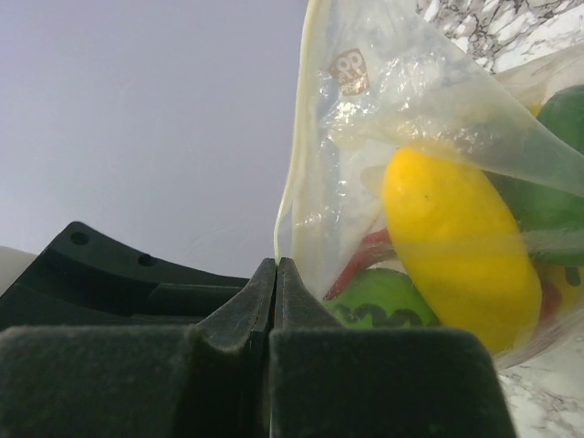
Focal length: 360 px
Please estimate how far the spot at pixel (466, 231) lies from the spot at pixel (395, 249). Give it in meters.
0.036 meters
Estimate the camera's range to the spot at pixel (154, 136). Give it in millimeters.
601 millimeters
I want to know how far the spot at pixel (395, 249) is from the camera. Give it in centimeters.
19.1 centimeters
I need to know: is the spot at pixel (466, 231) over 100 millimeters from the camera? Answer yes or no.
yes
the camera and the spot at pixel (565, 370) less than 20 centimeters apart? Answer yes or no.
no
